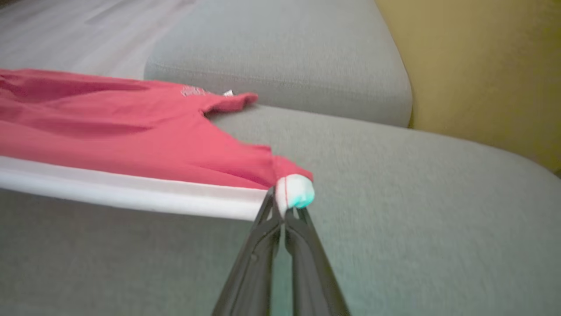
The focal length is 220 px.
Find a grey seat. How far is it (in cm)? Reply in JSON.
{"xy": [304, 52], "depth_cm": 41.3}
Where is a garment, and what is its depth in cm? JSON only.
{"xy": [123, 126], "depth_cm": 20.7}
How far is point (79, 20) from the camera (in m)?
1.25
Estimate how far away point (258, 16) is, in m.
0.47
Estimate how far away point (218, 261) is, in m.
0.16
